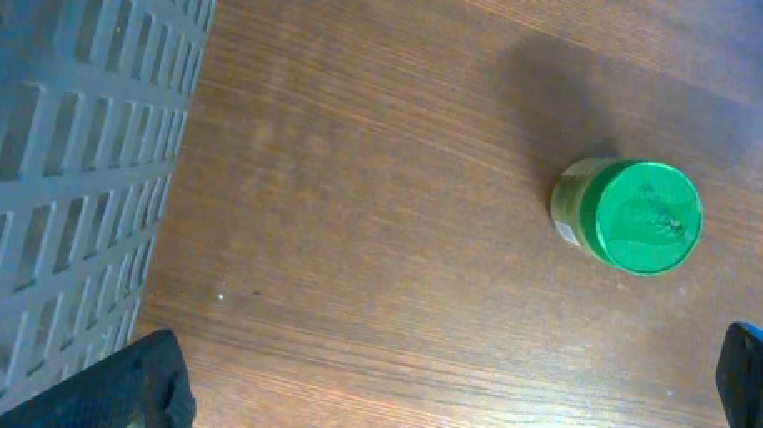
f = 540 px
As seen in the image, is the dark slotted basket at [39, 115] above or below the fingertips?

above

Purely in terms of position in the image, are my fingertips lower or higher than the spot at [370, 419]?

higher

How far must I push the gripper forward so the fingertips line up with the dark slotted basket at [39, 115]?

7.5 centimeters

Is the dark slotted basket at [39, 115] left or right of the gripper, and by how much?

12.1 centimeters to the left

